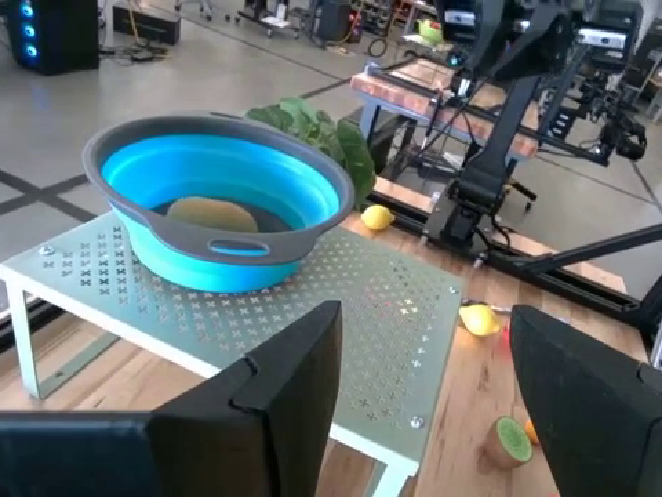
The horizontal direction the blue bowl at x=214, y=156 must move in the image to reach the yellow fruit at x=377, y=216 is right.
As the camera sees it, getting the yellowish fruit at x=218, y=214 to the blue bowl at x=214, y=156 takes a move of 0.5 in left, 2.2 in up and 1.0 in forward.
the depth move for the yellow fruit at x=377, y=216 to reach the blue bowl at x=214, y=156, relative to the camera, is closer
